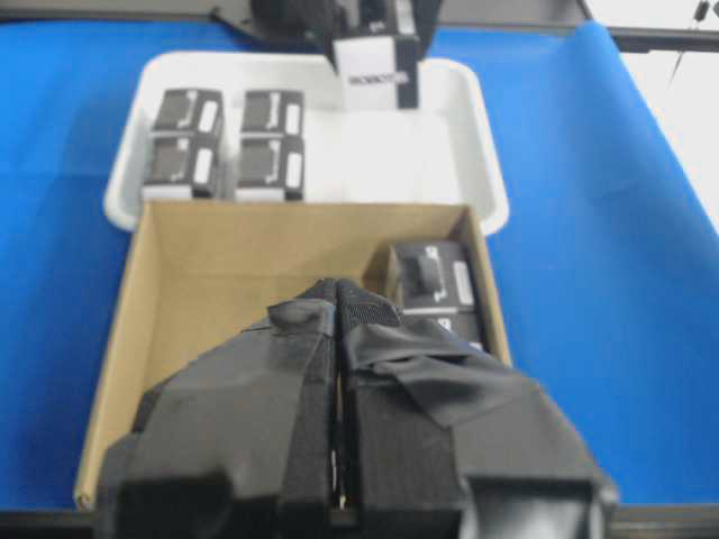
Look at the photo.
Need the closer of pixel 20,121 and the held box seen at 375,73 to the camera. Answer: The held box seen at 375,73.
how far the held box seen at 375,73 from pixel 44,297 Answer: It's about 27.9 centimeters.
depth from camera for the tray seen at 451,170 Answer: 62.0 centimeters.
